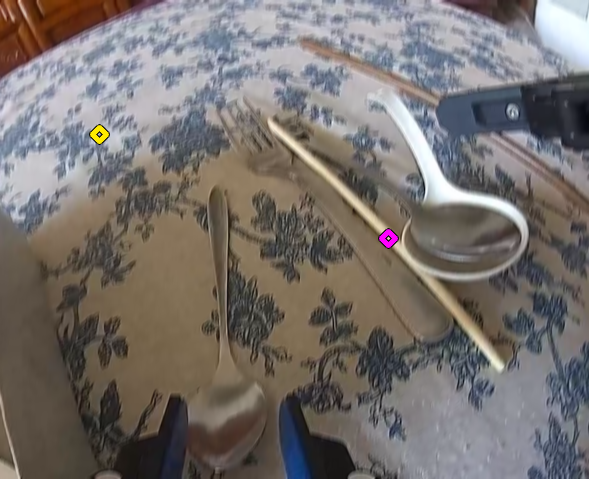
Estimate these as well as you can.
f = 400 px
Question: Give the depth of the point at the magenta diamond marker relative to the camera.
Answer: 17 cm, roughly.

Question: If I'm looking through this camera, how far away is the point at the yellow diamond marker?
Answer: Estimated at 27 cm.

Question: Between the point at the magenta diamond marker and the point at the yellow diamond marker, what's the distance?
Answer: Looks like 23 cm.

